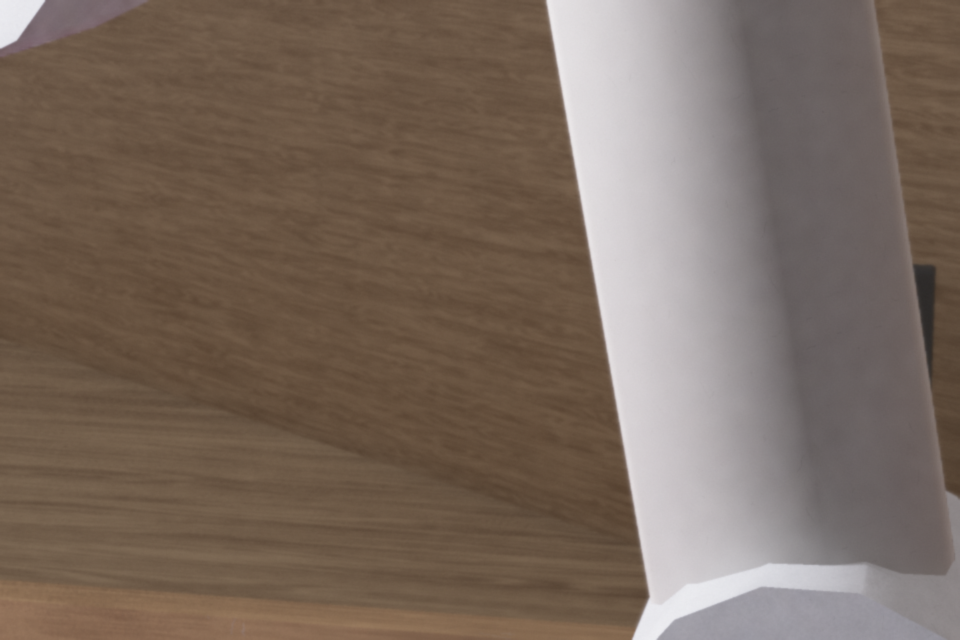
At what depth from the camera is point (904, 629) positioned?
1.848 ft

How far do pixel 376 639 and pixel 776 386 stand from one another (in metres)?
0.307

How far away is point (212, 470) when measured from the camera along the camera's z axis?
4.195 meters

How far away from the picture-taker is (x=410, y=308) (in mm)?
4100

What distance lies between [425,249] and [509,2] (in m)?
0.481

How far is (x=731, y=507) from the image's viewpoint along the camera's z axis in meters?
0.584

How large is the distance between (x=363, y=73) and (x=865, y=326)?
3548 mm

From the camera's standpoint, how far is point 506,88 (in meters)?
3.828

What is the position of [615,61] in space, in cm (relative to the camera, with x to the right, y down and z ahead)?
(3.2, -6.1, 56.8)

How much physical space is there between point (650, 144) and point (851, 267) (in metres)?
0.057

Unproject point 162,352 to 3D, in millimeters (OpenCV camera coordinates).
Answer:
(-622, 64, 4689)

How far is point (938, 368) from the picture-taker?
327.8cm

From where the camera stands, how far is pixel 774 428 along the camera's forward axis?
0.576m

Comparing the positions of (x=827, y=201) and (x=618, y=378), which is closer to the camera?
(x=827, y=201)

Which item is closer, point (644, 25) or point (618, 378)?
point (644, 25)

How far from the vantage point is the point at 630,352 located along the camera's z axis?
1.947ft

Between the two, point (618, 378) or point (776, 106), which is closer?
point (776, 106)

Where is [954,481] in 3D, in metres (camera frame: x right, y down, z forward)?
(0.652, 0.222, 3.290)

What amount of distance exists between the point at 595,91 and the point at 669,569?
12.3 centimetres

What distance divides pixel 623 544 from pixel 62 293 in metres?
1.628

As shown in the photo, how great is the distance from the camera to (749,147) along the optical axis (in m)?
0.562
